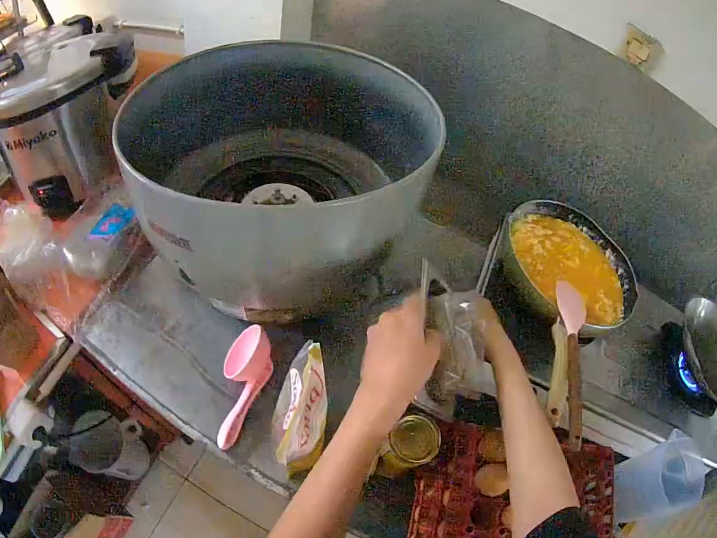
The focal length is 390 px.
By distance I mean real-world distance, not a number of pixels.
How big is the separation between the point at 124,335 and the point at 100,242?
186 millimetres

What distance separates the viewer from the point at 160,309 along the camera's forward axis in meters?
0.674

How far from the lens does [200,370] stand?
618 millimetres

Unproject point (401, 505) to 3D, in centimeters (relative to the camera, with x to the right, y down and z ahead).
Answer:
(5.9, 33.0, 47.3)

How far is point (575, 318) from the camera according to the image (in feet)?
1.697

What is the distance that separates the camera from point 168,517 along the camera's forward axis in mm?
1111

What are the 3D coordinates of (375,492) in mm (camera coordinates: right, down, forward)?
(24, 319, 494)

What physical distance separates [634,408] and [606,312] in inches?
8.08

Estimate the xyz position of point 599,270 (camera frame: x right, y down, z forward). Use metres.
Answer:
(0.470, -0.003, 0.662)

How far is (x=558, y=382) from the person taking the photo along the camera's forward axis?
0.446 meters

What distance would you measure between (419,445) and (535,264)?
36.8cm

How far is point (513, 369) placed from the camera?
17.01 inches

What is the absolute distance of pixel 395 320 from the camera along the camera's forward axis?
0.391 m

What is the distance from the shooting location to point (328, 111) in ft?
2.199

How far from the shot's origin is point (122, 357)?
605mm

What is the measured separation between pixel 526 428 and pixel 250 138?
65.6 cm
